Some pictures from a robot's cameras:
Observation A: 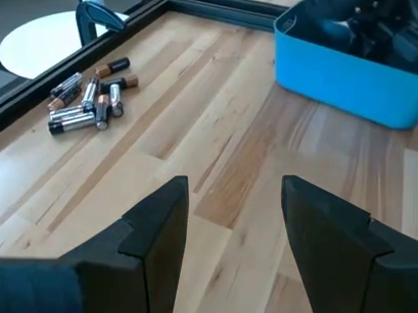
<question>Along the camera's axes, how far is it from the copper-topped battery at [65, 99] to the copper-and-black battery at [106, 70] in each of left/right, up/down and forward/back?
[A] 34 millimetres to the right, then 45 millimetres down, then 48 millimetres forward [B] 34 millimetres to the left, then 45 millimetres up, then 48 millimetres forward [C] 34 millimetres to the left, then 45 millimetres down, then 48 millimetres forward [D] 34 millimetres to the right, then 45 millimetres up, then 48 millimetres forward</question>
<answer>[D] 34 millimetres to the right, then 45 millimetres up, then 48 millimetres forward</answer>
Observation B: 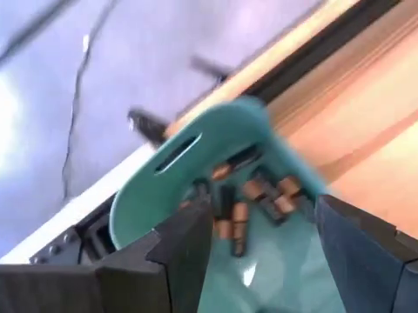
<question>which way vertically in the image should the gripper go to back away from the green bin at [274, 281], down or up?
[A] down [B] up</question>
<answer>[B] up</answer>
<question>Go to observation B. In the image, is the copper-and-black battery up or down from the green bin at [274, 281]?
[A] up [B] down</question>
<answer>[A] up</answer>
